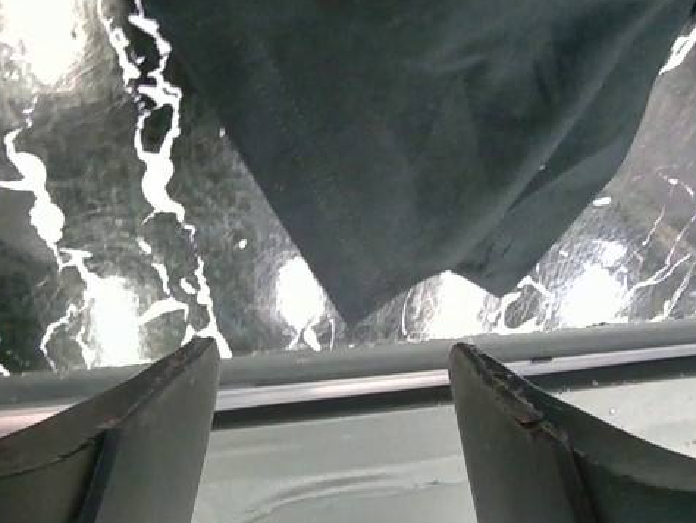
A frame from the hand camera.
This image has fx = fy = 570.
Which one's nearer, the surface at (635, 303) or the surface at (326, 273)? Answer in a sentence. From the camera's viewpoint, the closer of the surface at (635, 303) and the surface at (326, 273) is the surface at (326, 273).
Please determine whether the surface at (359, 69) is closer to the camera than the surface at (292, 415). Answer yes or no. yes
Next: the surface at (234, 38) or the surface at (623, 246), which is closer to the camera? Answer in a sentence. Weighing the surface at (234, 38) against the surface at (623, 246) for camera distance, the nearer is the surface at (234, 38).
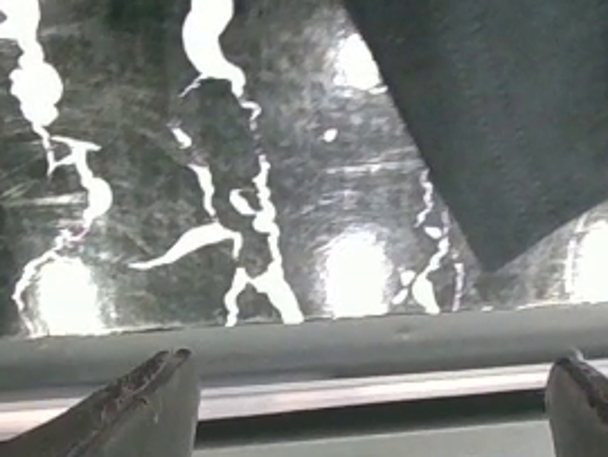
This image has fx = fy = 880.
Which one's nearer, the surface at (61, 428) or the surface at (586, 122)? Answer in a sentence. From the camera's viewpoint, the closer of the surface at (61, 428) and the surface at (586, 122) is the surface at (61, 428).
Please determine whether the surface at (579, 415) is closer to the camera than the surface at (478, 338). Answer yes or no. yes
Next: the surface at (167, 332) or the surface at (390, 28), which is closer to the camera? Answer in a sentence. Weighing the surface at (167, 332) against the surface at (390, 28) for camera distance, the nearer is the surface at (390, 28).
